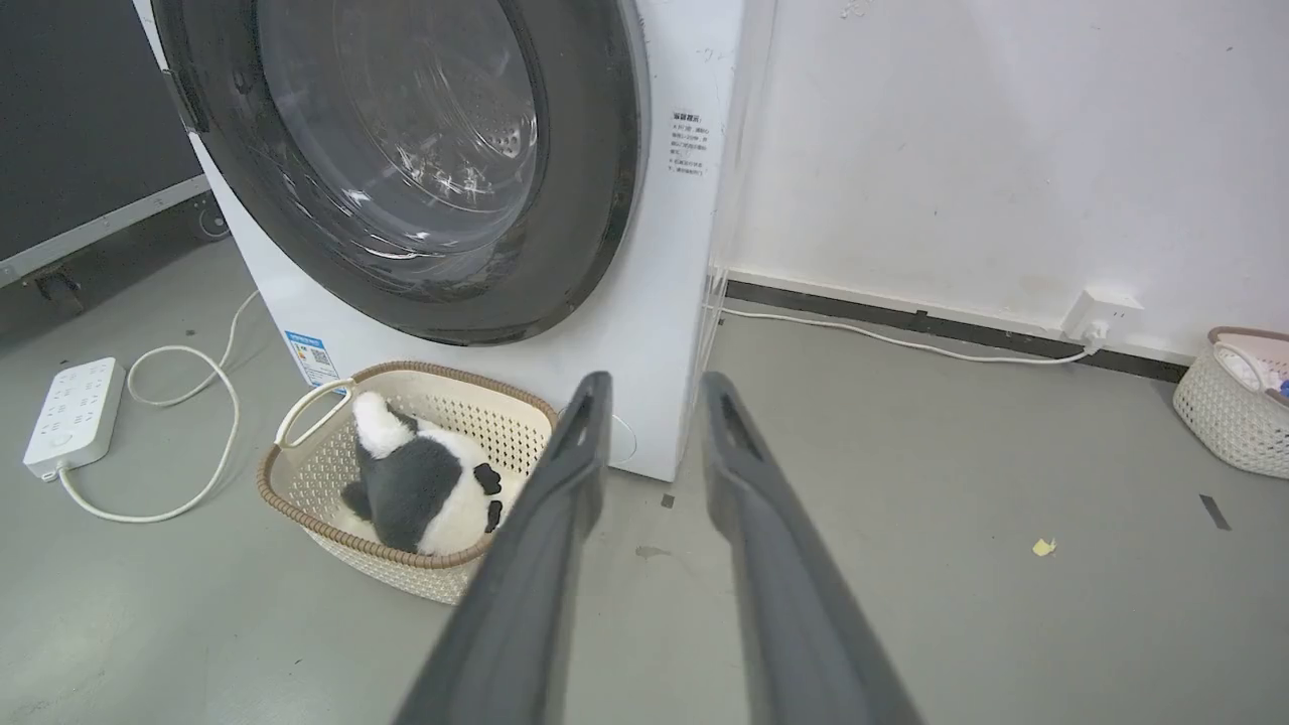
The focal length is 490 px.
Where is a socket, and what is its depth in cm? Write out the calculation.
Position in the image: (1112, 308)
Edge pixels: (1070, 312), (1136, 324)
Apparent span = √((1136 - 1070)² + (324 - 312)²) = 67 px
Physical span ≈ 11.3 cm
Distance from the camera = focal length × physical span / apparent span = 490 × 11.3 / 67 = 82.6 cm
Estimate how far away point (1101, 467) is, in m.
0.76
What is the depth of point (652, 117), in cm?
38.8
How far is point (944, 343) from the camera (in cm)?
98.1
